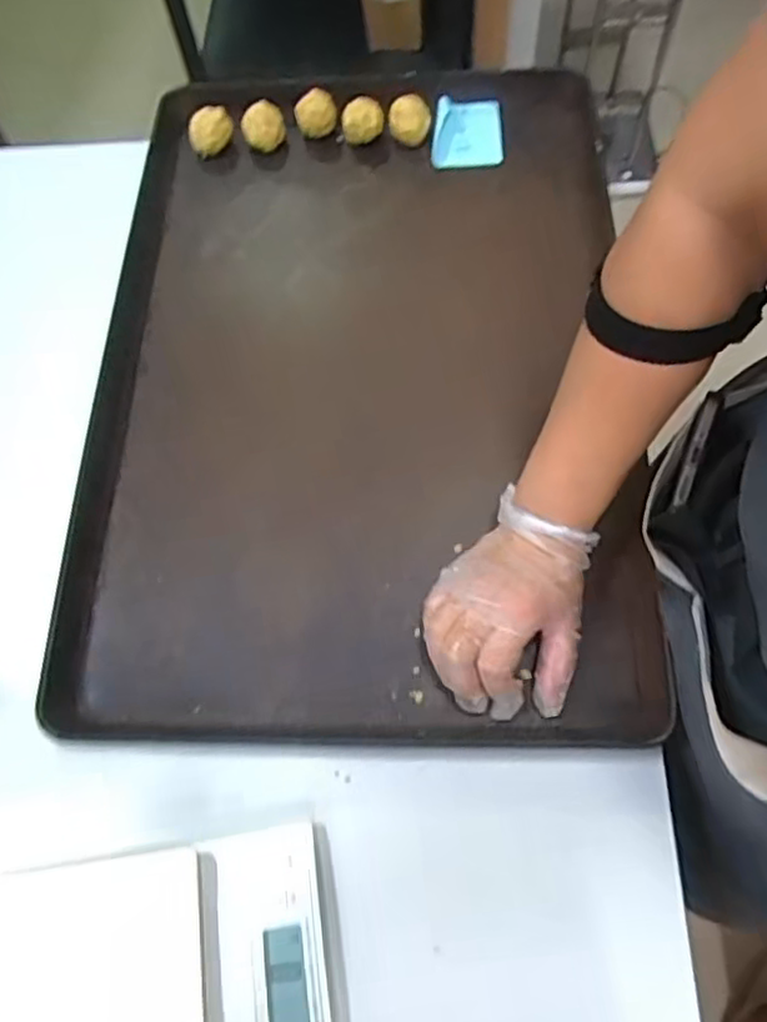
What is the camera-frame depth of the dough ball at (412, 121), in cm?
67.4
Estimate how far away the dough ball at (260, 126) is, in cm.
68.0
